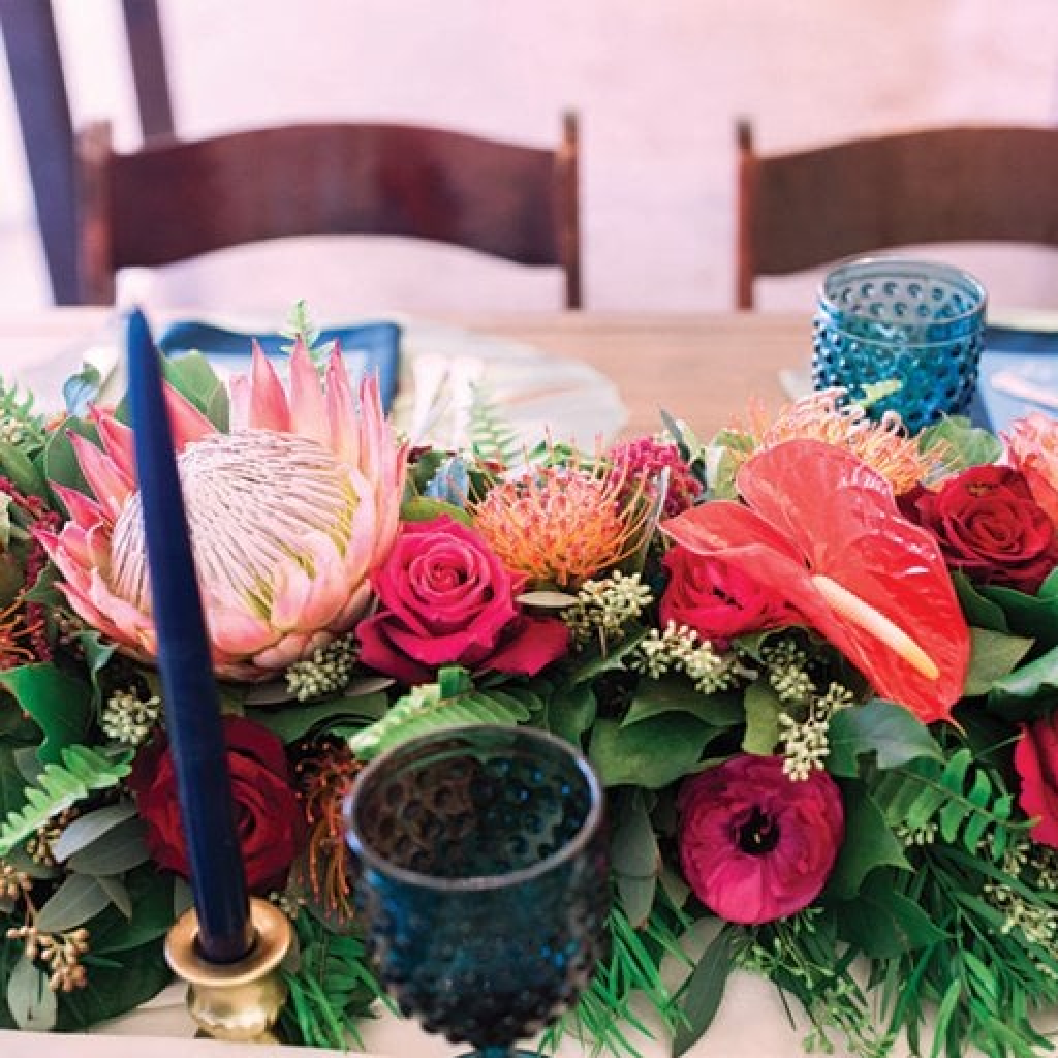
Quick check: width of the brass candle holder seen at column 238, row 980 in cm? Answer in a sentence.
A gripper closing on the brass candle holder seen at column 238, row 980 needs an opening of about 4.6 centimeters.
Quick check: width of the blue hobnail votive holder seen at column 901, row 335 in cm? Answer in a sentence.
A gripper closing on the blue hobnail votive holder seen at column 901, row 335 needs an opening of about 8.6 centimeters.
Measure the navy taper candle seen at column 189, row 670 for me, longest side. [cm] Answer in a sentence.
Lengthwise, the navy taper candle seen at column 189, row 670 comes in at around 23.9 centimeters.
